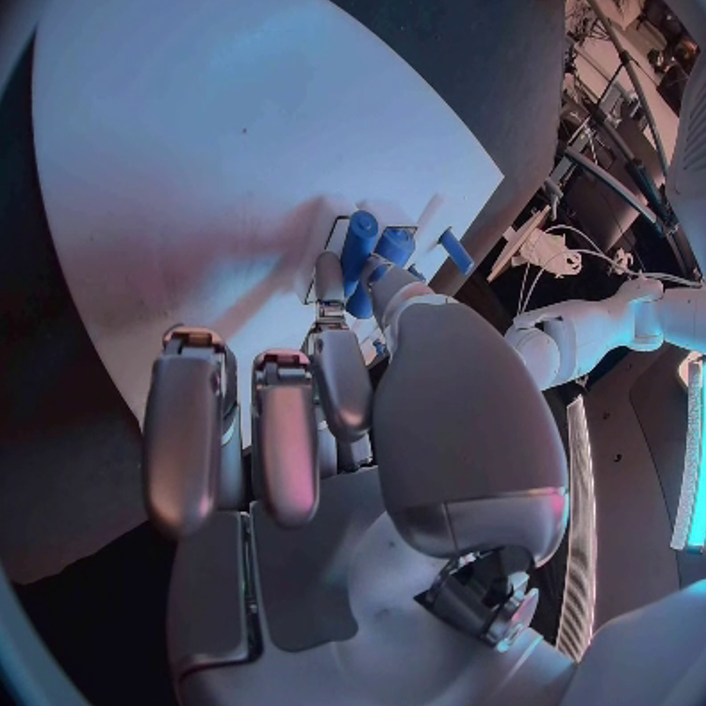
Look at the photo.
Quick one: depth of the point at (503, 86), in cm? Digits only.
11.6

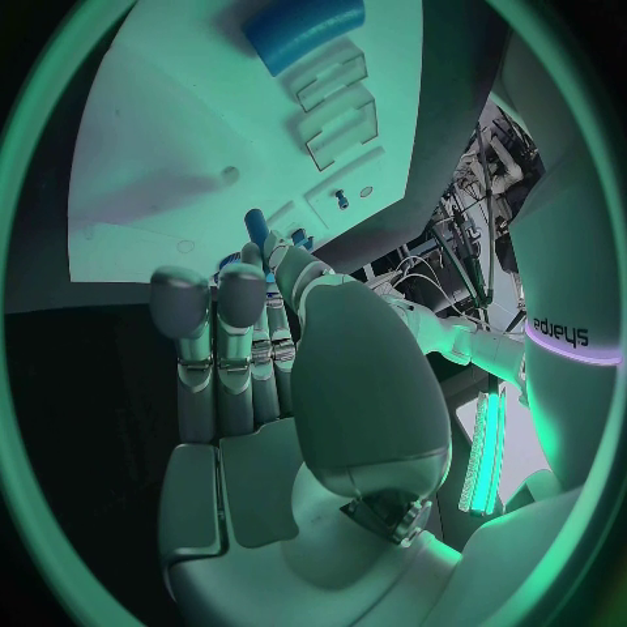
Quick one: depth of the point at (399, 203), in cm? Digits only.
32.1

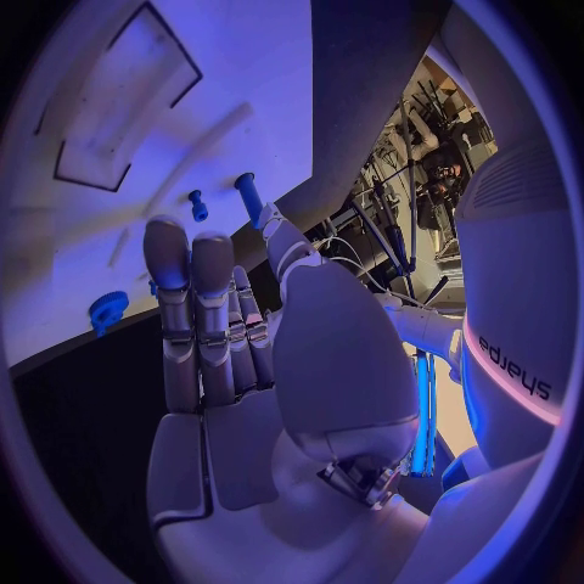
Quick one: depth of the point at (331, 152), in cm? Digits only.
20.2

